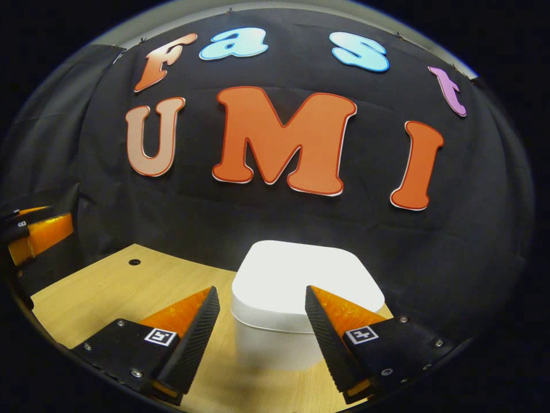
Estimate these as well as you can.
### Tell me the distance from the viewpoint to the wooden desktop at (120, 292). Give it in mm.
337

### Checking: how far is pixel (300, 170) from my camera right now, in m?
0.418

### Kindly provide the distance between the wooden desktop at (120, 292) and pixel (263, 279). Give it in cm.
49.6

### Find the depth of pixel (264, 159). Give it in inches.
16.4

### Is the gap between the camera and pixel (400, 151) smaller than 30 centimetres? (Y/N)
N

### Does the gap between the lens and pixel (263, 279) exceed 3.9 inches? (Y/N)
Y

